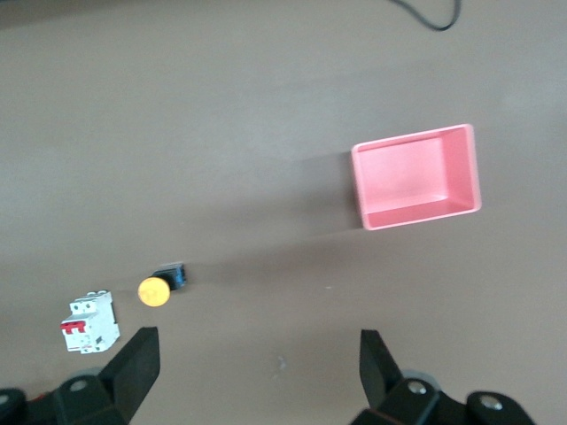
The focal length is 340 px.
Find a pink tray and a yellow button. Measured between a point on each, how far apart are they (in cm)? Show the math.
Pink tray: at (416, 177), depth ≈ 48.8 cm
Yellow button: at (154, 289), depth ≈ 43.9 cm
Gap across the image ≈ 38.6 cm
Depth gap = 48.8 − 43.9 = 4.9 cm
Total distance = √(gap across the image² + depth gap²) = √(38.6² + 4.9²) = 38.9 cm
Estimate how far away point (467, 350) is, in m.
0.523
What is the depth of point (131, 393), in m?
0.122
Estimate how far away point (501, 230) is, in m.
0.499
